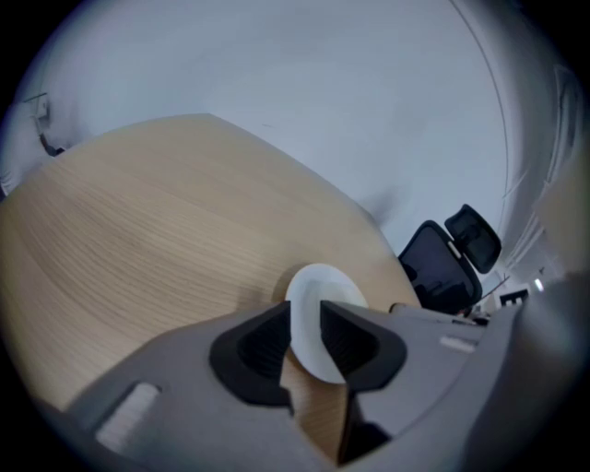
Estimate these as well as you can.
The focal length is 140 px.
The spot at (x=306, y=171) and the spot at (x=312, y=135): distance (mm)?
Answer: Looks like 153 mm.
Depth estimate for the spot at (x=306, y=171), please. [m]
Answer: That's 0.528 m.
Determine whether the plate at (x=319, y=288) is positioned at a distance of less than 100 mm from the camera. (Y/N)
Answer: N
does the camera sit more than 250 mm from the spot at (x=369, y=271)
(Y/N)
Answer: Y
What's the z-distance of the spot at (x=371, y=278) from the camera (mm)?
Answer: 305 mm, roughly.
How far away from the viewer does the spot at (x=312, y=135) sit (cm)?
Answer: It's 48.9 cm away.
